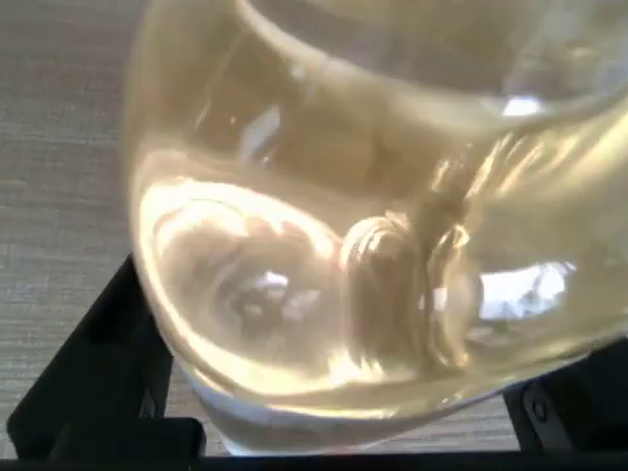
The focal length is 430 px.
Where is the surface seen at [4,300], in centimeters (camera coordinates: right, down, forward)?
(-11.7, 2.4, 15.2)

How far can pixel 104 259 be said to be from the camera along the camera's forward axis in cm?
16.9

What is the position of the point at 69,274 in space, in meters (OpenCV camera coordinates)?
(-0.097, 0.015, 0.162)

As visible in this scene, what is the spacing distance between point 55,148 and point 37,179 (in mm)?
18

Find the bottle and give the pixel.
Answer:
(391, 224)

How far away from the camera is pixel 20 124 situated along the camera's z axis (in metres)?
0.182

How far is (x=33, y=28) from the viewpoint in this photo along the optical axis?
0.207 meters

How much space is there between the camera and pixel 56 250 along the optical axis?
0.165 metres

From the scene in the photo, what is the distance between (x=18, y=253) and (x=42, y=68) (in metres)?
0.099

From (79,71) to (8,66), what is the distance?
0.032 metres

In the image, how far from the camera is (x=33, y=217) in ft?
0.549

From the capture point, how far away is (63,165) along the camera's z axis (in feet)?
0.592

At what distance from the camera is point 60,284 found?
0.524 ft

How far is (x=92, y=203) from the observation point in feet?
0.581

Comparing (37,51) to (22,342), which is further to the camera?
(37,51)

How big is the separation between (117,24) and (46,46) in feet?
0.129
